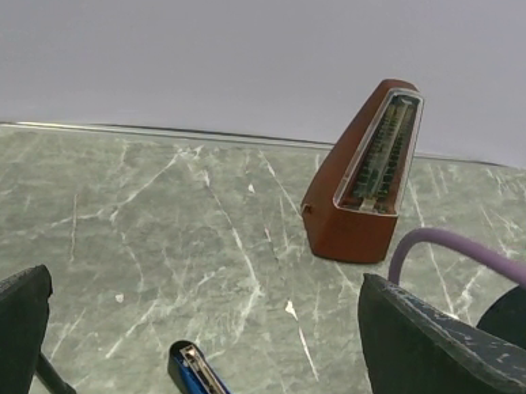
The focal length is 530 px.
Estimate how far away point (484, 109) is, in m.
0.835
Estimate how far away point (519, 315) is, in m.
0.278
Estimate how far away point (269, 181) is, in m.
0.720
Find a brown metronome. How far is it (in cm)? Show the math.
Location: (354, 194)
Endpoints: (336, 260), (384, 80)
Apparent size = sqrt((384 - 336)^2 + (260 - 80)^2) = 186 px
True size: about 20.8 cm
Depth = focal length * true size / apparent size = 530 * 20.8 / 186 = 59.3 cm
